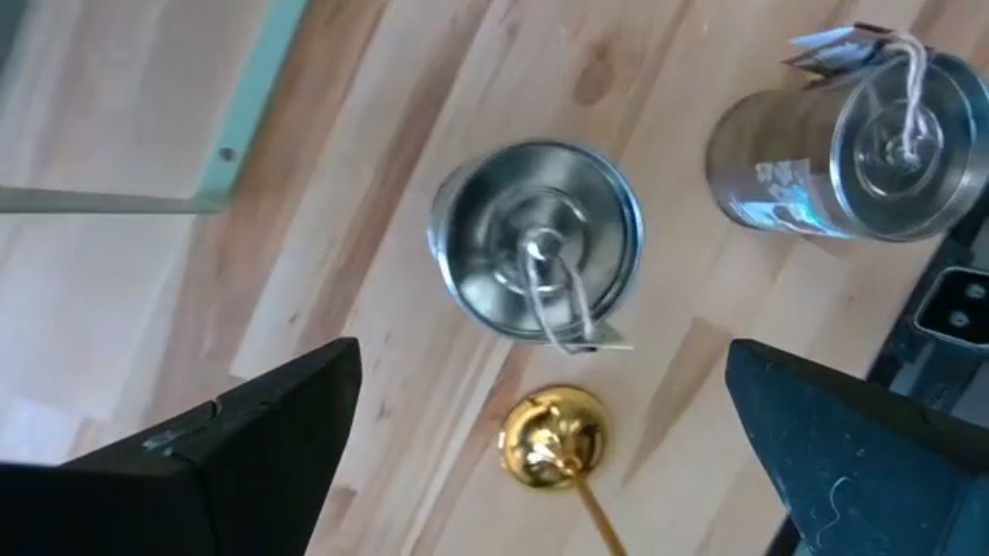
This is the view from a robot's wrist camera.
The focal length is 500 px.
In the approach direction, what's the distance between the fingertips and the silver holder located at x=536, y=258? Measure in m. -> 0.079 meters
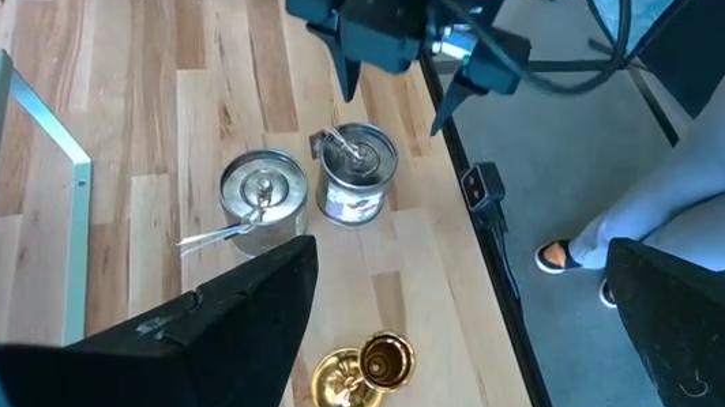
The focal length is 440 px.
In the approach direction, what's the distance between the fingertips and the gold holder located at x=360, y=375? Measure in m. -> 0.234 meters
